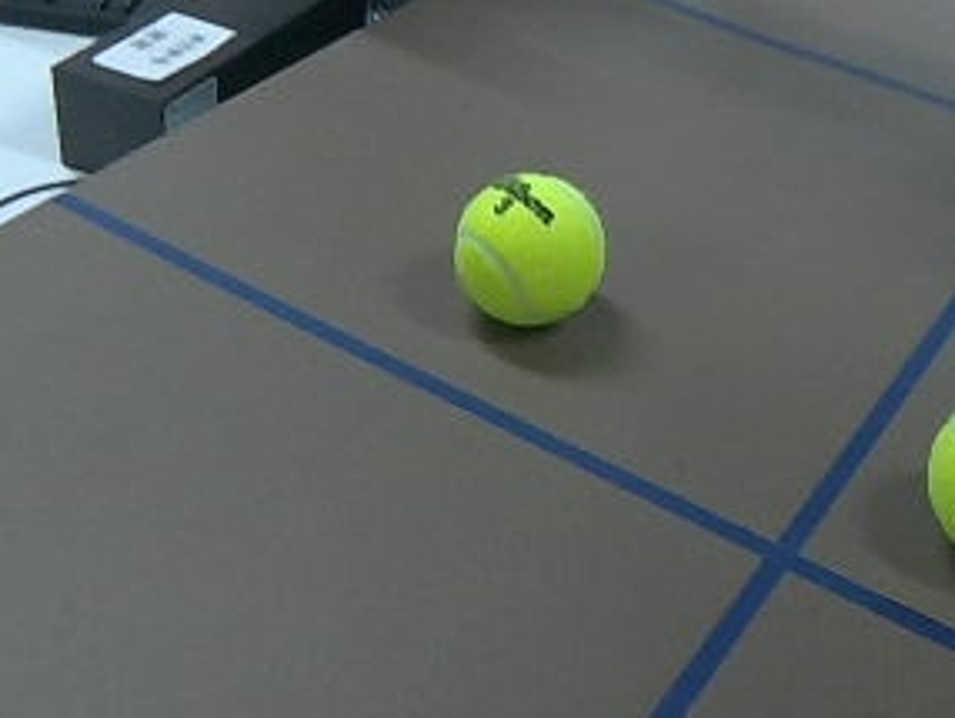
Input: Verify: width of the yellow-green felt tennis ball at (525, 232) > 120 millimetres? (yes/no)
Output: No
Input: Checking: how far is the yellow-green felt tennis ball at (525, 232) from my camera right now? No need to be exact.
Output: Looks like 0.74 metres.
